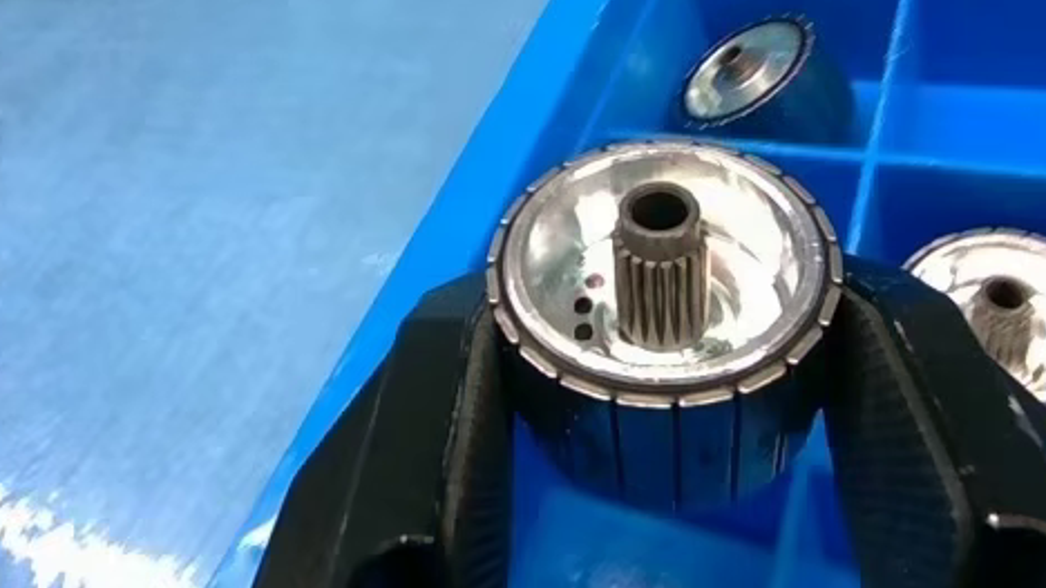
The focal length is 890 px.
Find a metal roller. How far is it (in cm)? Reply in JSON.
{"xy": [664, 285], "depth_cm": 8.6}
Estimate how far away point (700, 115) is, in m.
0.196
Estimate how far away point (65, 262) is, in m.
0.275
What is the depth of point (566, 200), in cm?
9.9
